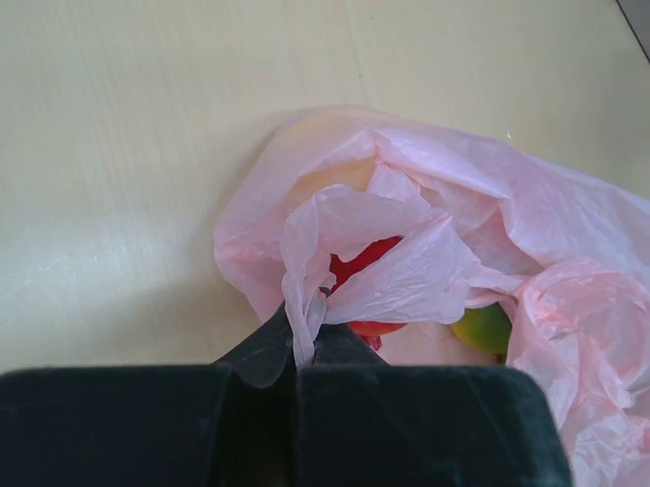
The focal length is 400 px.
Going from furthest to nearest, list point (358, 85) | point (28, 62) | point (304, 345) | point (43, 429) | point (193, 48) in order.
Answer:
point (358, 85)
point (193, 48)
point (28, 62)
point (304, 345)
point (43, 429)

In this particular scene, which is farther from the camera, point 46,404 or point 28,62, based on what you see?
point 28,62

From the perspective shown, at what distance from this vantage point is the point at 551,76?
1.289 ft

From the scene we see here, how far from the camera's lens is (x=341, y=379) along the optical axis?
0.033m

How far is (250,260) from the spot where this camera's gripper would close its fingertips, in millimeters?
90

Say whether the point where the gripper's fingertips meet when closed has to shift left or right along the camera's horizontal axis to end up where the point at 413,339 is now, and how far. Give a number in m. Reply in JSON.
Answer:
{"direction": "right", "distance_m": 0.070}

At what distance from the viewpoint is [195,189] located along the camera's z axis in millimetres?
257

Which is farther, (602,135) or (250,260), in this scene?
(602,135)

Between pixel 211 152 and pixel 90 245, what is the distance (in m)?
0.093

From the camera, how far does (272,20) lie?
11.36 inches

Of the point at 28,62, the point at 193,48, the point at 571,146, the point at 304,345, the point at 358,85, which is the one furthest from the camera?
the point at 571,146

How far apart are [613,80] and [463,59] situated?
8.13 inches

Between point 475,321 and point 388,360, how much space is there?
69 mm

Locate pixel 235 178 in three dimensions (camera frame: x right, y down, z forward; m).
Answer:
(-0.063, -0.048, 0.268)

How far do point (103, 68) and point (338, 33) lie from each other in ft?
0.560

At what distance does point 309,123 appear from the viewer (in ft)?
0.879

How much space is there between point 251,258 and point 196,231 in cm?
5.1

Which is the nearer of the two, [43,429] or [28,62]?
[43,429]

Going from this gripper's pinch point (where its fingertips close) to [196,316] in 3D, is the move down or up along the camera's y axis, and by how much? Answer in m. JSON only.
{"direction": "down", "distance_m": 0.026}

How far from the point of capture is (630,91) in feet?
1.438

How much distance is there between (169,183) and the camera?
0.252 metres

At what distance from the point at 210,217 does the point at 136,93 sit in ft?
0.296

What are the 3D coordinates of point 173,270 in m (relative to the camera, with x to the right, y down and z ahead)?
(-0.097, 0.013, 0.248)

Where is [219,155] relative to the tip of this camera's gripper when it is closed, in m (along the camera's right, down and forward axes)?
(-0.066, -0.079, 0.116)

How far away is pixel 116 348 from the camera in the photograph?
0.763 ft

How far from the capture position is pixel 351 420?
0.031 m

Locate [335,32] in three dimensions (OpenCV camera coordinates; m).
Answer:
(0.006, -0.168, 0.307)
